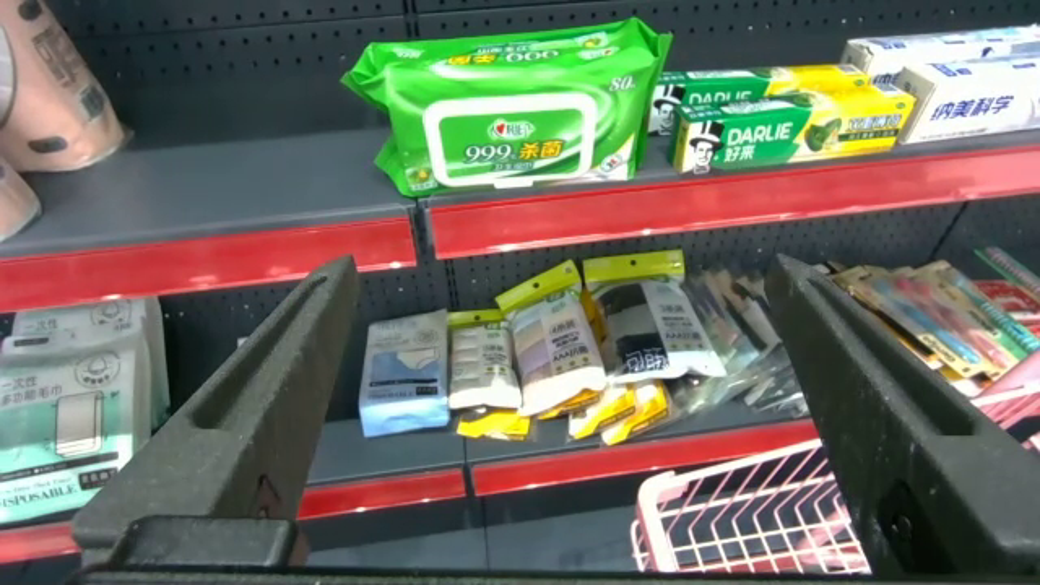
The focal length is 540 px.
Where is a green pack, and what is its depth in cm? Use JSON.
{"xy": [514, 108], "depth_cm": 35.0}
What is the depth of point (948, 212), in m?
0.920
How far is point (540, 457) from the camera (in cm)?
71.1
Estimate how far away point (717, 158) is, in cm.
42.1
